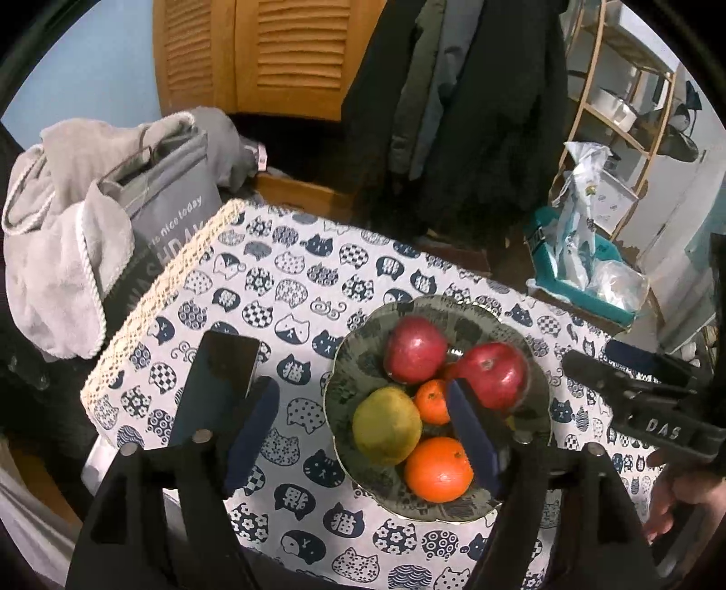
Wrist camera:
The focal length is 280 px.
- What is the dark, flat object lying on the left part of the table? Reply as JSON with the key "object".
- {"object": "smartphone"}
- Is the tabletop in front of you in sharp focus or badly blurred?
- In fairly sharp focus
- Does point (591, 297) fall at a range of less than 13 in from the camera?
- no
- Is the patterned bowl located at (359, 363) farther from the camera than point (306, 271)?
- no
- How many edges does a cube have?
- A cube has twelve edges.
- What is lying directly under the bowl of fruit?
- A cat-patterned tablecloth
